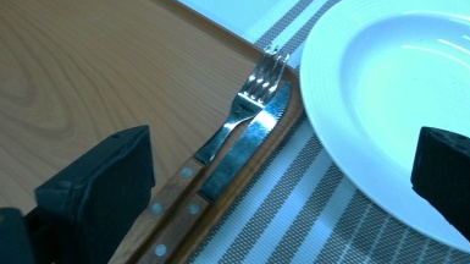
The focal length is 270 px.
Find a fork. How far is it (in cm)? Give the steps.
Pixel: (255, 93)
Edges: (233, 101), (255, 115)
Size in pixels = √((255 − 233)² + (115 − 101)²) = 26 px
Real size ≈ 2.1 cm
Distance from the camera = focal length × real size ÷ size in pixels = 270 × 2.1 ÷ 26 = 21.8 cm
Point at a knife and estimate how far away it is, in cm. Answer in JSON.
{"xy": [167, 241], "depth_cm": 15.0}
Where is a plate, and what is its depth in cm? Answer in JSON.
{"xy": [408, 67], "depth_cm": 21.7}
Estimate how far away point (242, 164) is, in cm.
17.7
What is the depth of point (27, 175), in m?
0.18
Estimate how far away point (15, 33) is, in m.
0.24
